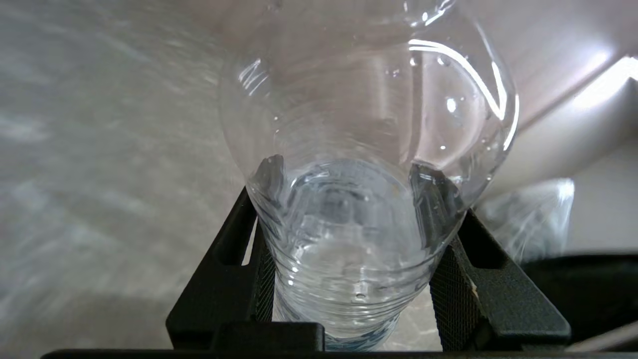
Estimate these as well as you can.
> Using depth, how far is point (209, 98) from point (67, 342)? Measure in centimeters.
32.6 cm
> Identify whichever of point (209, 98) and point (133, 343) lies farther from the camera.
point (209, 98)
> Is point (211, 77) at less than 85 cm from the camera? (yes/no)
yes
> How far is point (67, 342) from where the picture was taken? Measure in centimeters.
16.2 cm
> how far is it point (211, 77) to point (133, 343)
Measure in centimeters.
38.3 cm
